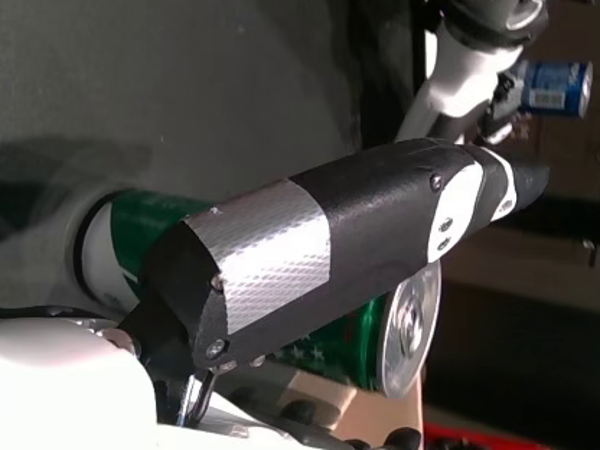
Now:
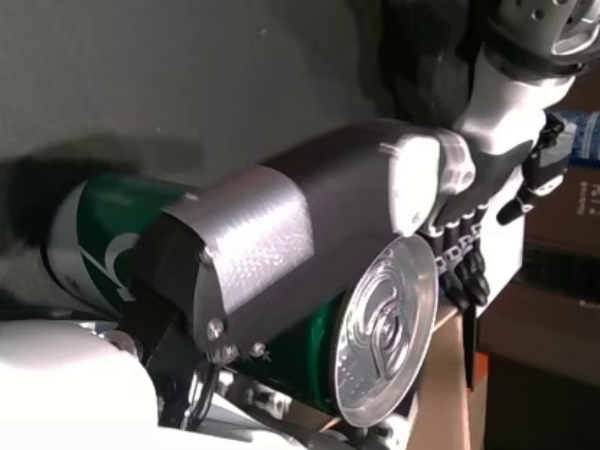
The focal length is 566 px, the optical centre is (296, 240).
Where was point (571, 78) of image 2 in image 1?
[521, 46]
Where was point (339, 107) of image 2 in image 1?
[319, 83]
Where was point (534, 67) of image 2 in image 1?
[491, 40]
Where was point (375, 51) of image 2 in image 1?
[344, 26]
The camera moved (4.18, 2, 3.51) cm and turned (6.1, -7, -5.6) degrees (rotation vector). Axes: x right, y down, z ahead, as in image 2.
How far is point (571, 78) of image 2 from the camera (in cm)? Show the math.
In image 1: (521, 46)
Lens distortion: small
With the camera's turn undone = (521, 46) rotated by (-6.1, 7, 5.6) degrees = (613, 128)
Parallax in y = 128 - 78 = 50 px
Pixels from centre = 128 - 240 = -112 px
Depth = (focal length * move down - pixels from centre * move ahead) / parallax = (566 * 2 - (-112) * 3.51) / 50 = (1132 - (-393.12)) / 50 = 1525.12 / 50 = 30.5 cm
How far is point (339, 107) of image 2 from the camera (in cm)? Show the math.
In image 1: (319, 83)
Lens distortion: small
With the camera's turn undone = (319, 83) rotated by (-6.1, 7, 5.6) degrees = (400, 151)
Parallax in x = 400 - 339 = 61 px
Pixels from centre = 400 - 296 = 104 px
Depth = (focal length * move right - pixels from centre * move ahead) / parallax = (566 * 4.18 - 104 * 3.51) / 61 = (2365.88 - 365.04) / 61 = 2000.84 / 61 = 32.8 cm
